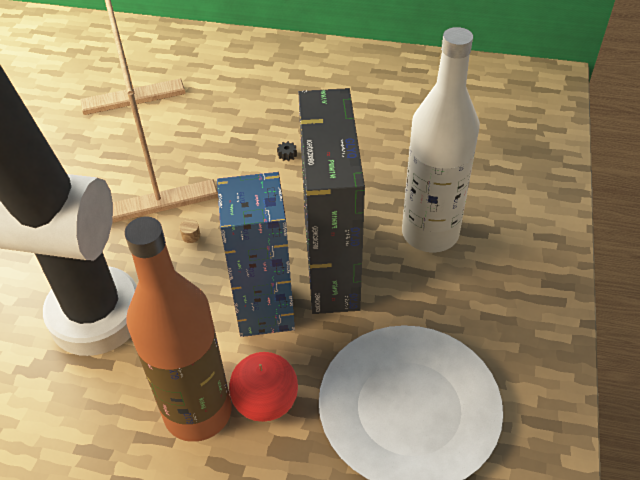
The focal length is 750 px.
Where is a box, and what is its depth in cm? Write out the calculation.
Location: (257, 252)
Edge pixels: (226, 257), (288, 251)
Size in pixels = sqrt((288 - 226)**2 + (257 - 251)**2) = 62 px
Physical size ~ 6.4 cm
Depth = focal length * physical size / size in pixels = 750 * 6.4 / 62 = 77.4 cm
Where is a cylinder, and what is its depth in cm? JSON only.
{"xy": [190, 231], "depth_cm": 97.2}
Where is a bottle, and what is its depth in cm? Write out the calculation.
Location: (441, 152)
Edge pixels: (411, 133), (475, 145)
Size in pixels = sqrt((475 - 411)**2 + (145 - 133)**2) = 65 px
Physical size ~ 7.3 cm
Depth = focal length * physical size / size in pixels = 750 * 7.3 / 65 = 84.2 cm
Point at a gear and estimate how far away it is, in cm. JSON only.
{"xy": [287, 151], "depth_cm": 107.7}
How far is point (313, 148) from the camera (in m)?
0.784
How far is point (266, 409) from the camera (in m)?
0.775
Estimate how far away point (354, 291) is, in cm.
87.8
